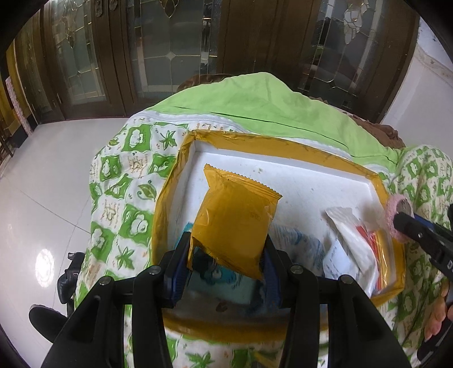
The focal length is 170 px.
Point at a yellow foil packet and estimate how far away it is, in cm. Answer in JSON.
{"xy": [235, 221], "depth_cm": 10.2}
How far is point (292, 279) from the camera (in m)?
0.069
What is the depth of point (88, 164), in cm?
76.6
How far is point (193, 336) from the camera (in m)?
0.084
